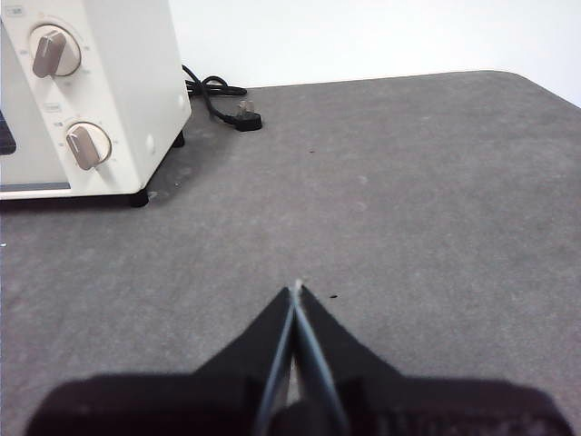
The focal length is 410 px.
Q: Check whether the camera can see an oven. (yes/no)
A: yes
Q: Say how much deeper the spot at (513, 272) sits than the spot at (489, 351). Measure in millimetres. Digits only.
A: 56
